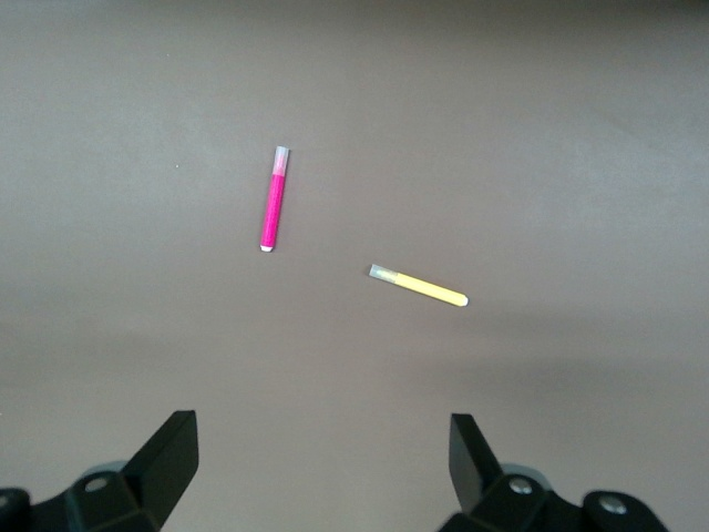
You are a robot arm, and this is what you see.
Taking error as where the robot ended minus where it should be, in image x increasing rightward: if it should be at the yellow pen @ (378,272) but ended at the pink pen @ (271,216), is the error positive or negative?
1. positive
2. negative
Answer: 2
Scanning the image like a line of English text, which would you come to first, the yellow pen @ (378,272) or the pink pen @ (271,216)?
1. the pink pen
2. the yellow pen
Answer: 1
